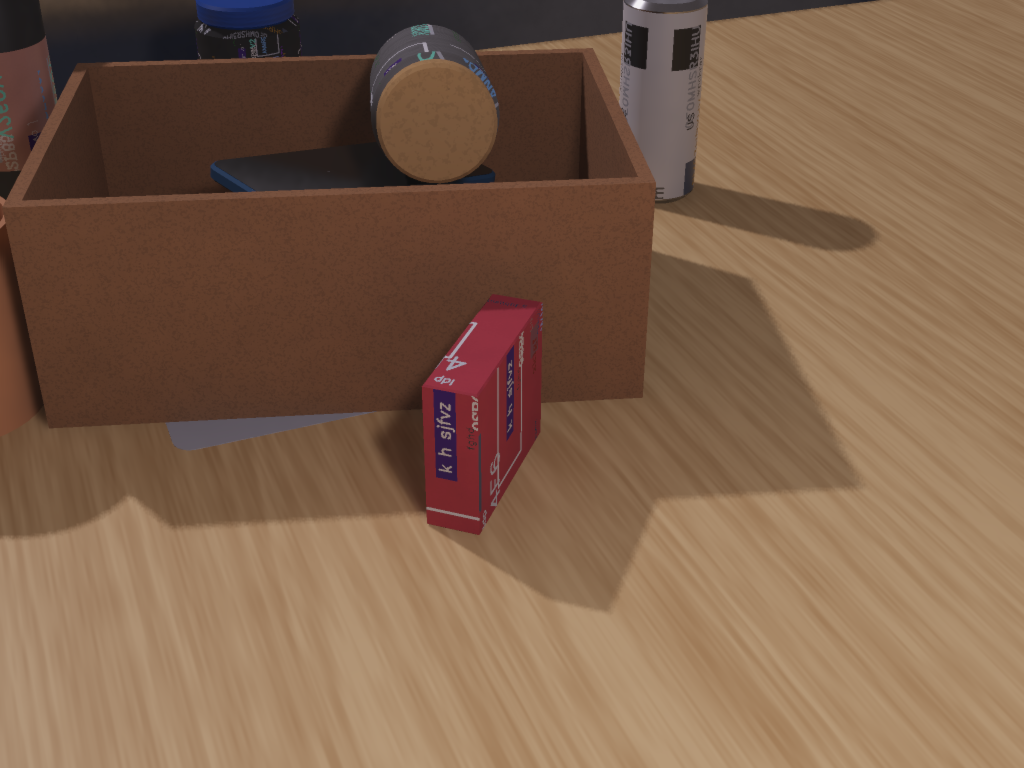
distance from the box at 482,413 to the can at 664,87 is roughly 366 millimeters
The segment joining the jar at 432,104 and the spot at pixel 616,83 has a length of 468 millimeters.
Measured from the camera, the closer of the spot at pixel 24,66 and the jar at 432,104 is the jar at 432,104.
The estimated depth of the can at 664,87 from the camera is 867 millimeters.
Between the spot at pixel 327,118 and the spot at pixel 196,117, the distance is 76 millimeters.
In this image, the spot at pixel 327,118 is behind the spot at pixel 88,563 by roughly 219 millimeters.
